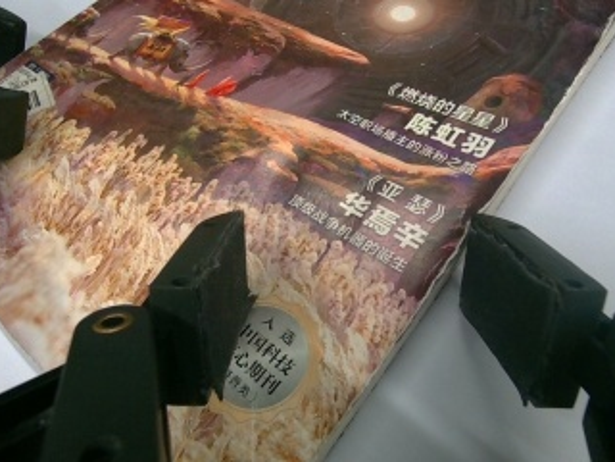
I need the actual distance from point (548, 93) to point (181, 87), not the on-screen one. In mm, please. Roughly 118 millimetres in a straight line.
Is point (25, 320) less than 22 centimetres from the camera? yep
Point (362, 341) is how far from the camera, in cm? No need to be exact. About 10 centimetres from the camera.
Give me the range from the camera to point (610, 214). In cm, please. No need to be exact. Around 11 centimetres.
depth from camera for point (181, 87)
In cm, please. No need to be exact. It's 14 centimetres away.
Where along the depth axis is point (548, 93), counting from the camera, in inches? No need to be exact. Estimated at 5 inches.
